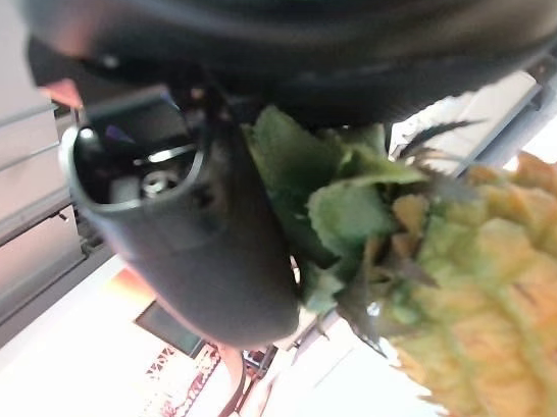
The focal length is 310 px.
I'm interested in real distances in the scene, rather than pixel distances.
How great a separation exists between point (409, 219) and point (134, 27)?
0.07 meters

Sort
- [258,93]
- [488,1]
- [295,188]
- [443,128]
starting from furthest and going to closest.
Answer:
1. [443,128]
2. [295,188]
3. [258,93]
4. [488,1]

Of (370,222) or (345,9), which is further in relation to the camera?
(370,222)

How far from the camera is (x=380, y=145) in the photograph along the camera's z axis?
8.0 centimetres

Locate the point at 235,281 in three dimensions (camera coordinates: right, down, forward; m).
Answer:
(-0.011, 0.018, 0.075)

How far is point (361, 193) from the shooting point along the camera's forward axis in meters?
0.08

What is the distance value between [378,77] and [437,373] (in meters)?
0.08

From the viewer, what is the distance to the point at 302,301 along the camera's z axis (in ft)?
0.31

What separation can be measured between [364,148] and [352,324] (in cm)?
4.8

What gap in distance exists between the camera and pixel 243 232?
6.8 centimetres

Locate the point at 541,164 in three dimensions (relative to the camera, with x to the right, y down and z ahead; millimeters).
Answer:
(77, -13, 87)

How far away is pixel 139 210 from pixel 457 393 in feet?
0.29

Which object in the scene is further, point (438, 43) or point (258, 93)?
point (258, 93)

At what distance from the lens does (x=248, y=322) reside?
0.09 meters

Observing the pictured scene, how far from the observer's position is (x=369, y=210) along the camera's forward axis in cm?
8.1

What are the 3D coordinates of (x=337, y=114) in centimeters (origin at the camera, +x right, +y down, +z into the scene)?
(1.3, -2.1, 6.9)

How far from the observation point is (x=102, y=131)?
0.186 feet

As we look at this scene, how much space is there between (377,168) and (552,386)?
0.194 feet

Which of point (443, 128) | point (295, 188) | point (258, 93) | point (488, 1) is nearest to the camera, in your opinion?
point (488, 1)

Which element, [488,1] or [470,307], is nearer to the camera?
[488,1]

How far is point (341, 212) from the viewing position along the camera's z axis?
0.08 metres

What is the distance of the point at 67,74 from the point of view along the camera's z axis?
0.05m
